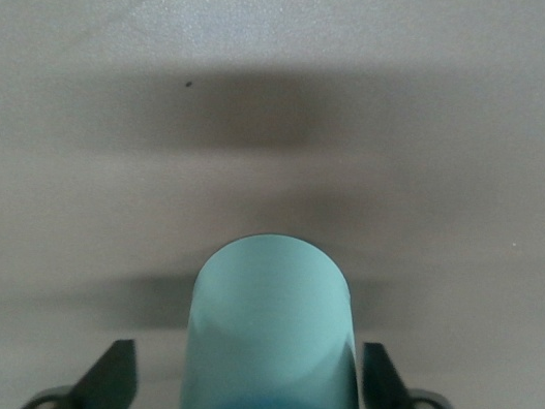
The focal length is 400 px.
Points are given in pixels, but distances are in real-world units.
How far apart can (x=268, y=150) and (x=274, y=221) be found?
3.1cm

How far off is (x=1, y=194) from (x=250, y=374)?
133 millimetres

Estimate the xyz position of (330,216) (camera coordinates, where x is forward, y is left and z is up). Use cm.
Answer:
(17.2, -2.5, -0.5)

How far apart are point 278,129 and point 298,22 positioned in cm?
4.0

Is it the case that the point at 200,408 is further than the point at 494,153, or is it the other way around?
the point at 494,153

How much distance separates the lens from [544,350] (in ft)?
0.645

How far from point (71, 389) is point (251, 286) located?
0.208 ft

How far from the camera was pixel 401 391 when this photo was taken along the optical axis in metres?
0.114

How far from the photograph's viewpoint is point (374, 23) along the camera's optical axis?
0.145 m

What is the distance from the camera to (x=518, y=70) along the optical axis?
0.150 meters

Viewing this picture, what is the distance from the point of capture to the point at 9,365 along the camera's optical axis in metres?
0.200

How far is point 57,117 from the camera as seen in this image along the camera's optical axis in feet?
0.517

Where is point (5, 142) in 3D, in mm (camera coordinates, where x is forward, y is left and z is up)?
(161, 107, 25)

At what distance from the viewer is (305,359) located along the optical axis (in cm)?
11.5

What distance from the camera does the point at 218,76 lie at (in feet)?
0.499

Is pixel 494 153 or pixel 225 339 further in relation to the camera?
pixel 494 153

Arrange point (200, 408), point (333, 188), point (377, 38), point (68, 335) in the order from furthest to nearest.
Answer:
point (68, 335) > point (333, 188) > point (377, 38) > point (200, 408)

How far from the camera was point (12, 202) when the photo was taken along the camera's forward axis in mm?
170

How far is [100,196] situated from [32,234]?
37 mm

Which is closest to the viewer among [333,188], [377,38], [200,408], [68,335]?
[200,408]

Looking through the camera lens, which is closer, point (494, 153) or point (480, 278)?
point (494, 153)

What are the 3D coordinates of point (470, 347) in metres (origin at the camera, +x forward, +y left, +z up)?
(0.196, -0.099, -0.072)

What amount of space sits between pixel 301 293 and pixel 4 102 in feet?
0.444
